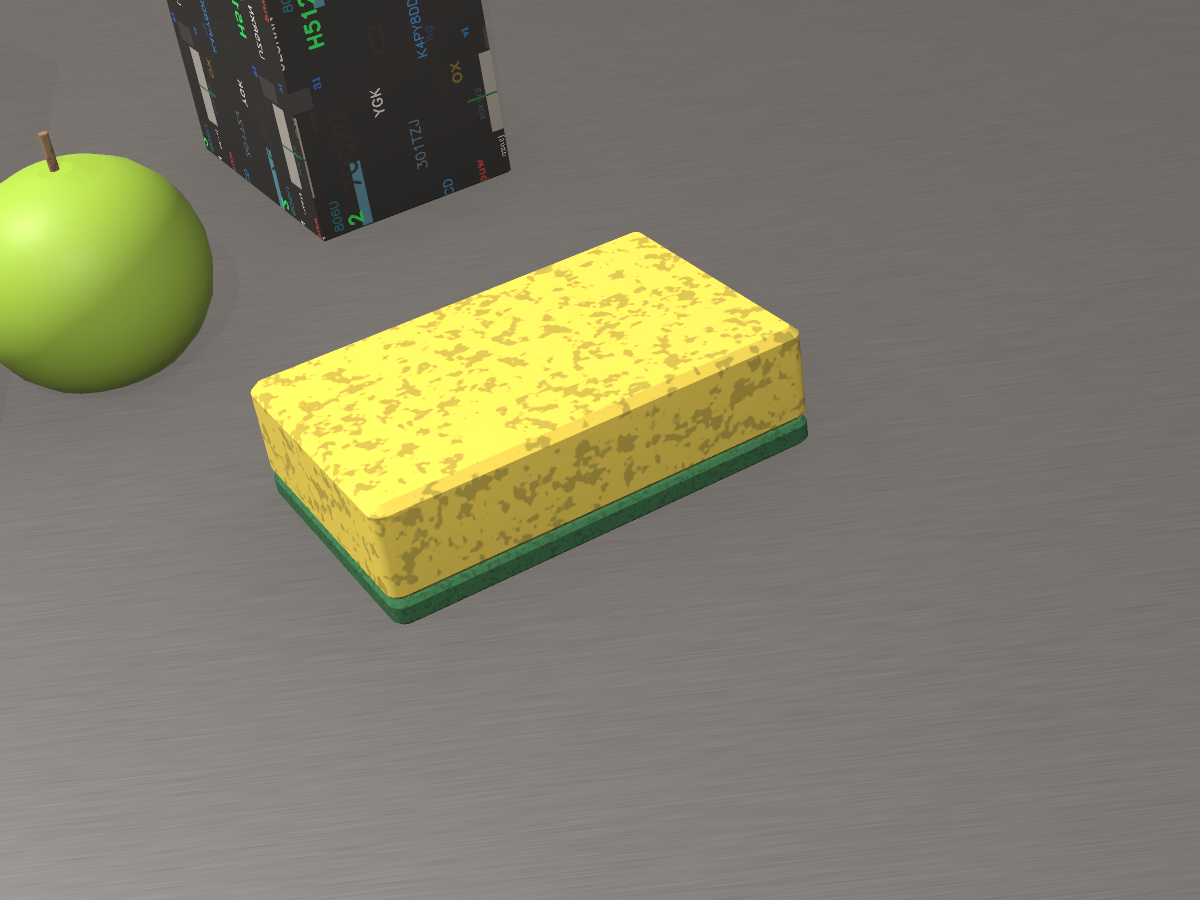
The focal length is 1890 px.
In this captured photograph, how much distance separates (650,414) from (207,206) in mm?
241

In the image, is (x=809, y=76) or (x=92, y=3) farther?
(x=92, y=3)

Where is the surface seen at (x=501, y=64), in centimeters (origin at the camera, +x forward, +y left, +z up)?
(66.6, 3.5, 13.6)

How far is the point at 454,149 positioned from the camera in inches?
22.59

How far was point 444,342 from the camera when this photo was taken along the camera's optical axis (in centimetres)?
43.9

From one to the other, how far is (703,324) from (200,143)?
276mm

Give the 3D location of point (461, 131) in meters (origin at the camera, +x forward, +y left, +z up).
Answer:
(0.572, 0.042, 0.097)

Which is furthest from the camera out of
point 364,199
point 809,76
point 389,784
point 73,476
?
point 809,76

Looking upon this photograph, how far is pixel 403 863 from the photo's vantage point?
1.121 feet

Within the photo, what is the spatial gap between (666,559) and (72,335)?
16.7 centimetres

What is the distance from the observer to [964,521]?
405 mm

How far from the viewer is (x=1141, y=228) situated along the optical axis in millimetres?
503

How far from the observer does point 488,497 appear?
1.301 ft

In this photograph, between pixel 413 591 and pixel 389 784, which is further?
pixel 413 591

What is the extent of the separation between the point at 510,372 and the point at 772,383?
5.9 centimetres

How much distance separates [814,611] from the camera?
38.6 cm

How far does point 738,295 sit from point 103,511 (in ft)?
0.528

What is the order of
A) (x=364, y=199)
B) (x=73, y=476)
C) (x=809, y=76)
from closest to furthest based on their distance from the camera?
(x=73, y=476)
(x=364, y=199)
(x=809, y=76)

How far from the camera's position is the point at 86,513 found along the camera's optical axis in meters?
0.455

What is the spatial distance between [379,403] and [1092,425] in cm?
16.1

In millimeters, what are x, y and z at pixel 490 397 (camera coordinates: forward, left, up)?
(415, 24, 12)

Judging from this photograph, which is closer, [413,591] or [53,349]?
[413,591]

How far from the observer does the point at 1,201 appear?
1.562 ft
